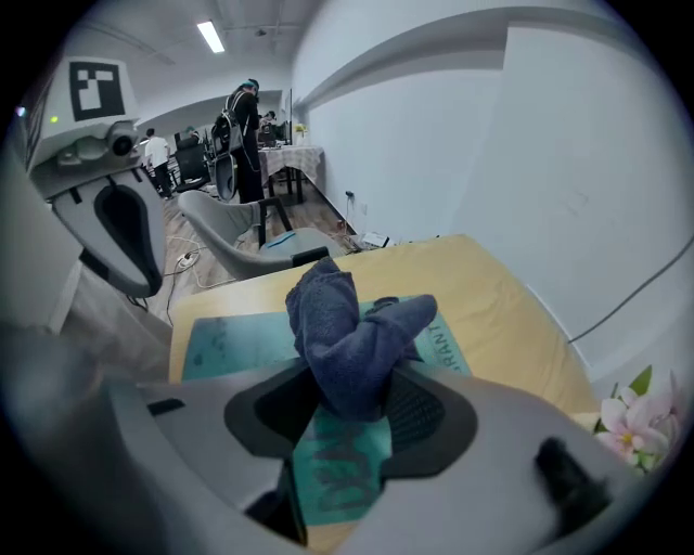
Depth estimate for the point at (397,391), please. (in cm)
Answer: ~7.7 centimeters.
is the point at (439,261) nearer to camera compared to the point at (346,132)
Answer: Yes.
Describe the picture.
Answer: A gripper holds a bunched cloth over a table with a printed mat, with a chair and several people in the room behind.
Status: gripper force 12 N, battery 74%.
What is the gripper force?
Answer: 12 N
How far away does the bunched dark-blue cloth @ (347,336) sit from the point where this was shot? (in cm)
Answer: ~9.3 centimeters.
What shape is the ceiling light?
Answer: The ceiling light is a long, narrow rectangle.
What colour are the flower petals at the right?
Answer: The petals are pale pink and white.
